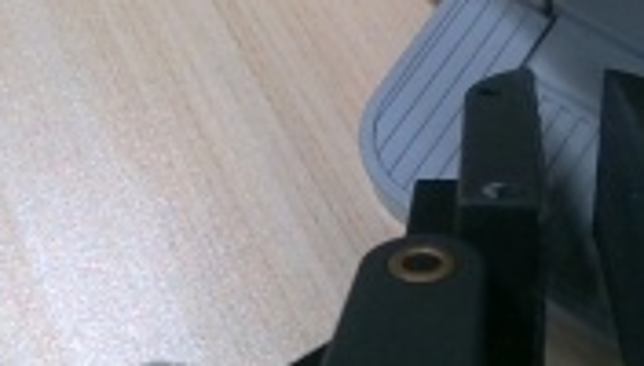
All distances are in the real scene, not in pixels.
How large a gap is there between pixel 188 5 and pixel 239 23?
10 millimetres

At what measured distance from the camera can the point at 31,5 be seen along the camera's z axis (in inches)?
5.82

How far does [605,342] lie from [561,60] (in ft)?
0.115

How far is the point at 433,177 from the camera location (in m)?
0.096

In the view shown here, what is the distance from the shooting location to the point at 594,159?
0.095 m

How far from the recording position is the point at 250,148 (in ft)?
0.433

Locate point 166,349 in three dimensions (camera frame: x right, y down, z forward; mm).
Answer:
(-21, 23, 121)

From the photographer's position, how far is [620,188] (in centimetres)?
8.1

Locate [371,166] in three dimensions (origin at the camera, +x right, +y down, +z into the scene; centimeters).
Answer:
(0.6, -0.2, 9.9)

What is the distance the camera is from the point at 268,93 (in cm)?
13.6

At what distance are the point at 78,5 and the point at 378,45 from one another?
53 millimetres

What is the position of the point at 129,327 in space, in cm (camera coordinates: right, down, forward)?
(-2.6, 2.0, 12.3)

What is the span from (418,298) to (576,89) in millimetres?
47

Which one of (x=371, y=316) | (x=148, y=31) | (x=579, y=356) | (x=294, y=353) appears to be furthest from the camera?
(x=148, y=31)

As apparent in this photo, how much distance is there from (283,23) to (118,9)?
0.029 metres

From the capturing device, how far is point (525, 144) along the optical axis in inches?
3.09

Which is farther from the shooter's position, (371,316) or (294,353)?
(294,353)

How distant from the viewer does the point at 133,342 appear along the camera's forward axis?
4.81 inches

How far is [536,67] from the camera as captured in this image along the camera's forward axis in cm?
10.0

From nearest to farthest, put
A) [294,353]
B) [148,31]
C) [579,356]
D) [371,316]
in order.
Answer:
1. [371,316]
2. [579,356]
3. [294,353]
4. [148,31]

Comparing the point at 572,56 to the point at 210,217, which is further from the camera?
the point at 210,217

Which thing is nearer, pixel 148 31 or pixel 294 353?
pixel 294 353

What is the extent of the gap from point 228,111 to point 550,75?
0.057 metres
